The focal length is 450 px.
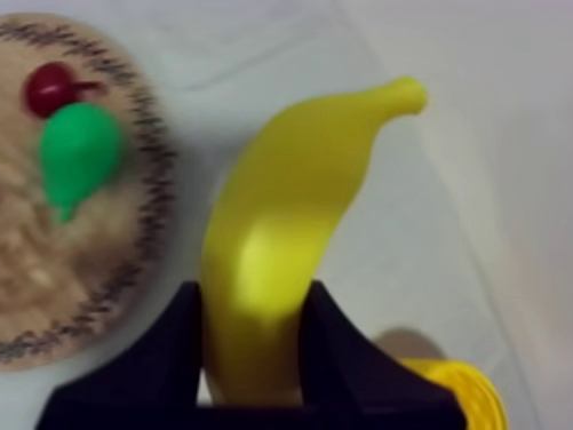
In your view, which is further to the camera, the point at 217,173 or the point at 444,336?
the point at 444,336

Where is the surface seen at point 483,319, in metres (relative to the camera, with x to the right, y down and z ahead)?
(0.231, 0.122, 0.475)

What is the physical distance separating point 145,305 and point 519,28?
398mm

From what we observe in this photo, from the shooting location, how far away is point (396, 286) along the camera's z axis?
432mm

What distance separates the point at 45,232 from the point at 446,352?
41.7 centimetres

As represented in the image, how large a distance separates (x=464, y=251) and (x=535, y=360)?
196mm

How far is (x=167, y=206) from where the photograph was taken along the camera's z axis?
0.35m

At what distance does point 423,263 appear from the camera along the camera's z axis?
0.45 metres

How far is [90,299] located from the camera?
12.72 inches

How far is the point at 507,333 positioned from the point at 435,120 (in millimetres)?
275

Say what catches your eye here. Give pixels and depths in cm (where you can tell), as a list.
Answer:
- pear (78, 154): 28.5 cm
- banana (289, 219)
- yellow basket (456, 388)
- small red fruit (52, 86): 29.2 cm
- cloth (524, 172): 39.9 cm

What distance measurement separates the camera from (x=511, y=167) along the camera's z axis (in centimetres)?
40.7

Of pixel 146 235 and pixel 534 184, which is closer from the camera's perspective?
pixel 146 235

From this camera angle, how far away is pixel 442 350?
44.9cm

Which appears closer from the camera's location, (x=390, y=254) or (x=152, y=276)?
(x=152, y=276)

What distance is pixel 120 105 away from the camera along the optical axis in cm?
34.1

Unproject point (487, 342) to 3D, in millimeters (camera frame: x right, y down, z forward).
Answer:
(241, 151, 476)

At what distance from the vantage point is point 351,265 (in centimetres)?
41.5
